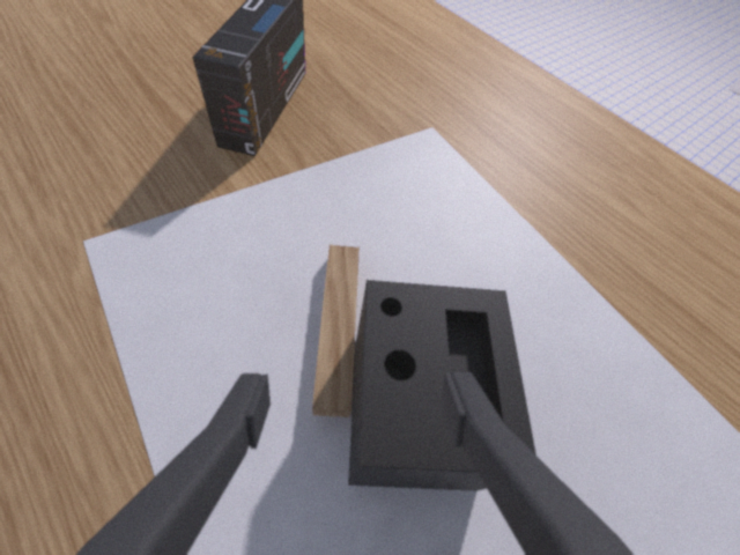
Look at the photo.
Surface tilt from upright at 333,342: 90 degrees
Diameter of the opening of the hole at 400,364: 0.012 m
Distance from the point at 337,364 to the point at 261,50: 0.206 m
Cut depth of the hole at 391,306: 0.012 m
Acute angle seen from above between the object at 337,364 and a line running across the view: 89 degrees
